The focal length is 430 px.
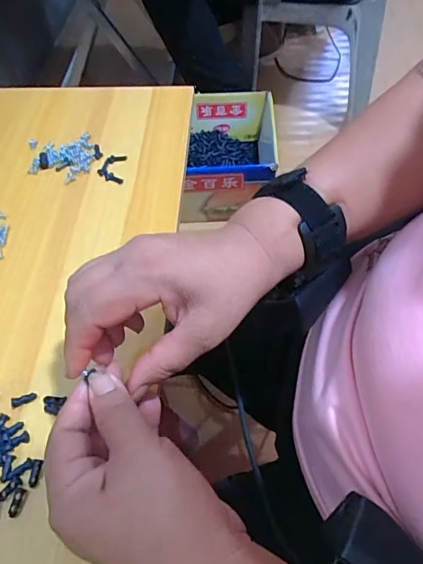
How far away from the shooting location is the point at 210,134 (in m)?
1.090

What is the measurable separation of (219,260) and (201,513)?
0.415 ft

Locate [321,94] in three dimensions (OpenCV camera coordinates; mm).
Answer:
(345, -591, 1349)

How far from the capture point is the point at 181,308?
0.241 meters

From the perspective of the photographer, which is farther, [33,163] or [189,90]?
[189,90]

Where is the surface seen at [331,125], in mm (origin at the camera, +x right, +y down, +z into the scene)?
(344, -448, 1231)

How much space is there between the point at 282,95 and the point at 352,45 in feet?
1.064

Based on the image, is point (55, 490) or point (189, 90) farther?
point (189, 90)

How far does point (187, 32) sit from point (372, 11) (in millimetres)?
432

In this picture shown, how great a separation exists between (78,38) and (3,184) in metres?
0.887

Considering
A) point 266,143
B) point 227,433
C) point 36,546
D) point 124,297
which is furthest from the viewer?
point 266,143

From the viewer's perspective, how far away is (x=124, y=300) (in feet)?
0.740

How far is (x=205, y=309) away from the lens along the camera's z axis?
23.9 cm

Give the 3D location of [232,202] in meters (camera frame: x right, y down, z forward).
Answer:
(0.048, -0.183, 0.988)

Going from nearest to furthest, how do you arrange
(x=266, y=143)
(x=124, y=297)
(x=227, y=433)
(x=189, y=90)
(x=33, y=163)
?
(x=124, y=297), (x=33, y=163), (x=189, y=90), (x=227, y=433), (x=266, y=143)

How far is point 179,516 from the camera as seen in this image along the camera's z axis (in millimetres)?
185

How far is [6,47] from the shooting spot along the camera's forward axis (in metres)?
1.069

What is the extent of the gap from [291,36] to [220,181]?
74.6 cm

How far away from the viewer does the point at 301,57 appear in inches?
54.07

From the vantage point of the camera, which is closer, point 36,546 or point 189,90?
point 36,546

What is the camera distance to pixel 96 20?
1.034 m

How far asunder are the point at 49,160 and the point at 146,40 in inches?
45.94

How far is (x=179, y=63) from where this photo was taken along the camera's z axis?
1143 millimetres
